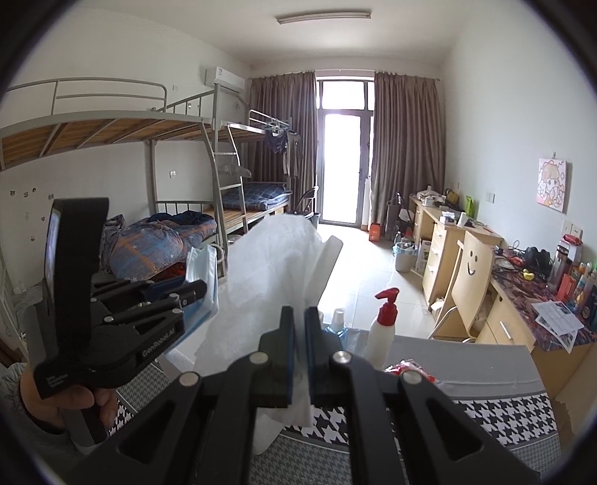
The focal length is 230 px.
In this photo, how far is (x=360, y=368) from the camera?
0.069m

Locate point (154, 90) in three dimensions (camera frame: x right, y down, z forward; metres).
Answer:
(-1.659, -1.878, 1.714)

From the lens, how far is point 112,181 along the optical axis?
1625 mm

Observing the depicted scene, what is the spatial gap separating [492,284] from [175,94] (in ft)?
11.371

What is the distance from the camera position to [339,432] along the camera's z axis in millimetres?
263

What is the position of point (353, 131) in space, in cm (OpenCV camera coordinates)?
(89.8, -202.8, 331.5)

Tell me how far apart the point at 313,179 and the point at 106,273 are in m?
3.188

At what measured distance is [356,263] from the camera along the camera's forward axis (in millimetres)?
2600

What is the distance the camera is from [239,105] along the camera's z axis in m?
3.313

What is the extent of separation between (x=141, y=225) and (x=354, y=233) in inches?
119.11

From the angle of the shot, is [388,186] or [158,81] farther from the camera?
[388,186]

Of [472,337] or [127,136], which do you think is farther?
[127,136]

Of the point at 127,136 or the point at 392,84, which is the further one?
the point at 392,84

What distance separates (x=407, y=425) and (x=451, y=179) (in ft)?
11.445

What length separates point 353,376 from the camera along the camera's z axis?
66 mm

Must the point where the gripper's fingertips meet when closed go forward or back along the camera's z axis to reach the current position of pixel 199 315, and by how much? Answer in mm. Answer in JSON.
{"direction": "forward", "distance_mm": 82}

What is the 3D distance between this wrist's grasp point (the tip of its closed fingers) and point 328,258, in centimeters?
3.8

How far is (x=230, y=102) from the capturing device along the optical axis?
3.072 m

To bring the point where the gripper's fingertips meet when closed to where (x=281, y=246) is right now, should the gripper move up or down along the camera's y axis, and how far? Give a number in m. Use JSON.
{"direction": "up", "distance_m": 0.041}

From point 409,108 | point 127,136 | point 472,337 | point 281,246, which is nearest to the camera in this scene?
point 281,246

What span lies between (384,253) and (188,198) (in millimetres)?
2712

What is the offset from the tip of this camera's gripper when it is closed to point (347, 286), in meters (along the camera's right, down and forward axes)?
(0.458, 0.274, 1.995)

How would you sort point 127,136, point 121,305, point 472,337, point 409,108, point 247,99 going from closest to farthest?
point 121,305 < point 472,337 < point 127,136 < point 409,108 < point 247,99

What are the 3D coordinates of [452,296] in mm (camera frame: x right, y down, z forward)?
(930, 260, 1145)

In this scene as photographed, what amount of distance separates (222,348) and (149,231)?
145.3cm

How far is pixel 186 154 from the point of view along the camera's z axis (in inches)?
100.33

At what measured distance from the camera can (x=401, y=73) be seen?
251.8 cm
